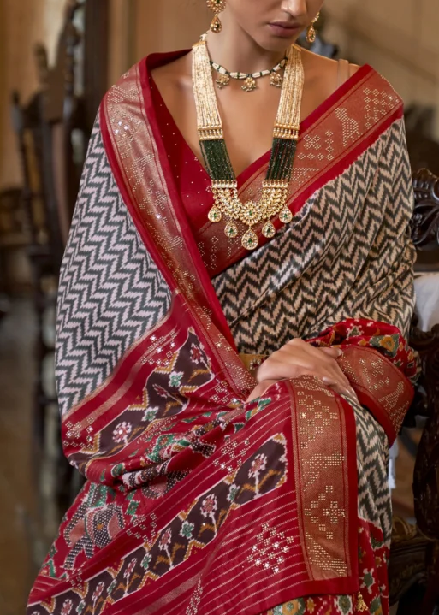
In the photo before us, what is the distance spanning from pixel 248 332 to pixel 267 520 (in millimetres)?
513

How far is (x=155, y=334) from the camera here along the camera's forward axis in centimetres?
203

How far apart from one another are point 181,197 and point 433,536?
2.55 feet

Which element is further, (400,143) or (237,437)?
(400,143)

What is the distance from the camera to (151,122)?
7.10 ft

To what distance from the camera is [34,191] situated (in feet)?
21.1

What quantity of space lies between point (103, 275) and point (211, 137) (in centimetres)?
35

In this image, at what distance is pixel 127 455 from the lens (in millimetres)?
1946

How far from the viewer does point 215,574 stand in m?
1.67

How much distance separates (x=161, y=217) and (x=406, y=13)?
6.45 metres

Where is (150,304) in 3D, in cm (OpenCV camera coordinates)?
(-12, 0, 206)

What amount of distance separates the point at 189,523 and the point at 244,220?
1.96 feet

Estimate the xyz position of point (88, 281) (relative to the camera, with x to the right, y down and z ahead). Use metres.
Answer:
(-0.24, -0.05, 2.13)

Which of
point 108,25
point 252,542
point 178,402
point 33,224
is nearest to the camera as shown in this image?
point 252,542

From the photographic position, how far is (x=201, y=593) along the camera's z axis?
1682 mm

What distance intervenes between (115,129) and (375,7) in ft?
20.7

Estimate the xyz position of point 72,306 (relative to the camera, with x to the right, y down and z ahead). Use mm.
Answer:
(-277, -2, 2149)

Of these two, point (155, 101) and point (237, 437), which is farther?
point (155, 101)

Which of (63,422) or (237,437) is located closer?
(237,437)

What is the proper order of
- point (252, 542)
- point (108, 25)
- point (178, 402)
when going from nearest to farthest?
point (252, 542) → point (178, 402) → point (108, 25)

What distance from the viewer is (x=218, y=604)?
1.64 m

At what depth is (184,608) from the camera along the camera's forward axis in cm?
175

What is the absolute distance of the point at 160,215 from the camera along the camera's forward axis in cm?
210
